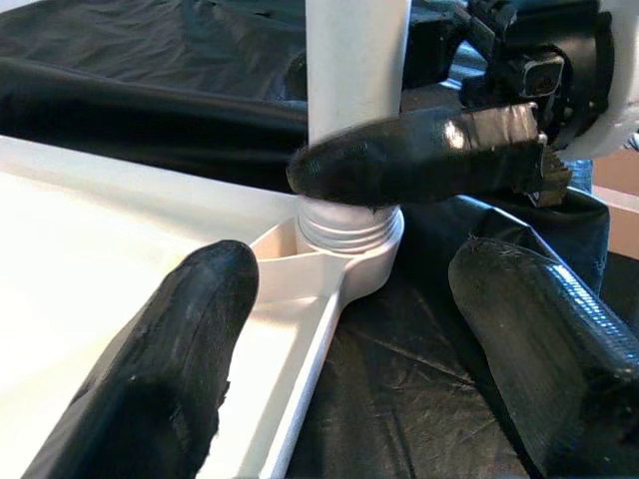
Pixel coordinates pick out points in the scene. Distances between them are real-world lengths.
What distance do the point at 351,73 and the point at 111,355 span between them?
0.125m

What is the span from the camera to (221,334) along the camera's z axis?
0.235ft

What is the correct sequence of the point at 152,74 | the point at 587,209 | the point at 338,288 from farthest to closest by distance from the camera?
the point at 152,74, the point at 587,209, the point at 338,288

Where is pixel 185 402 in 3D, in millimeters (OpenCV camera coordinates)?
(-20, 24, 59)

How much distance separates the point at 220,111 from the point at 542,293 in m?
0.231

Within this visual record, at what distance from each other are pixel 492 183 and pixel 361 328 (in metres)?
0.098

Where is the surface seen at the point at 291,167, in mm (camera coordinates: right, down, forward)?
(-14, -30, 168)

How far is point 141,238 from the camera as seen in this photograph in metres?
0.225

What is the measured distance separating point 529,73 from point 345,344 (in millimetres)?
136

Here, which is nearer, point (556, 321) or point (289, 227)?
point (556, 321)

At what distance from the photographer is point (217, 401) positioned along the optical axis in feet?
0.227

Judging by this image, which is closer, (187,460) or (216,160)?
(187,460)

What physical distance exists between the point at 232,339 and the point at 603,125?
14.5 centimetres

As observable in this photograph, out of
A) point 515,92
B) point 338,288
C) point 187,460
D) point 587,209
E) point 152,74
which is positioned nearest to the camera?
point 187,460

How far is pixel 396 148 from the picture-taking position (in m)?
0.138

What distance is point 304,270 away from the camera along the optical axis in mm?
190

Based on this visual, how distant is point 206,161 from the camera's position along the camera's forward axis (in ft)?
0.880

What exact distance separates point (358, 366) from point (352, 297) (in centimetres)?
3.4

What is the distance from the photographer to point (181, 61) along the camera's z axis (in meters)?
0.374

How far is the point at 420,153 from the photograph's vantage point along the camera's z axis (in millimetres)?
136

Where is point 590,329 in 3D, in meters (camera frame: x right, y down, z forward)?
(0.040, 0.014, 0.061)

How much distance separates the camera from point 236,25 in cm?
44.0
